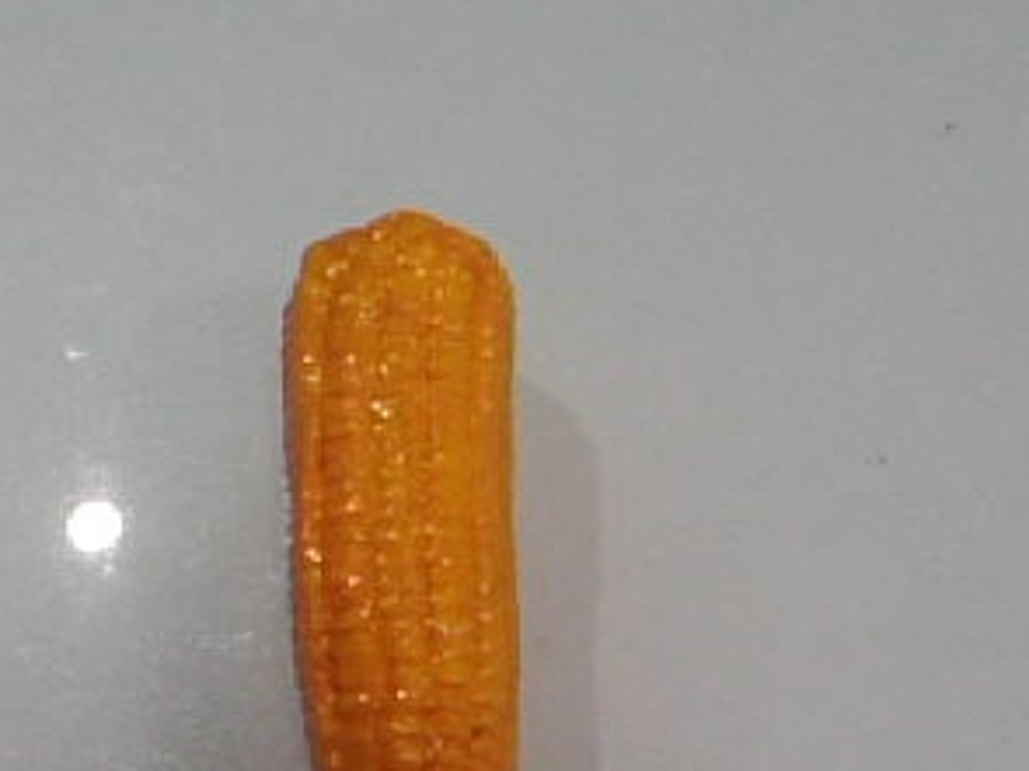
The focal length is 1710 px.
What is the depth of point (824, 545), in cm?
33.6
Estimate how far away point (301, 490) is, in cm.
31.6
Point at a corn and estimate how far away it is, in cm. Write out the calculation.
Location: (406, 312)
Edges: (293, 565), (513, 561)
Size in pixels = sqrt((513 - 293)^2 + (565 - 561)^2) = 220 px
Actual size ≈ 4.0 cm
Distance = focal length * actual size / size in pixels = 1710 * 4.0 / 220 = 31.1 cm
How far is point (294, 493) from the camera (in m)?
0.318
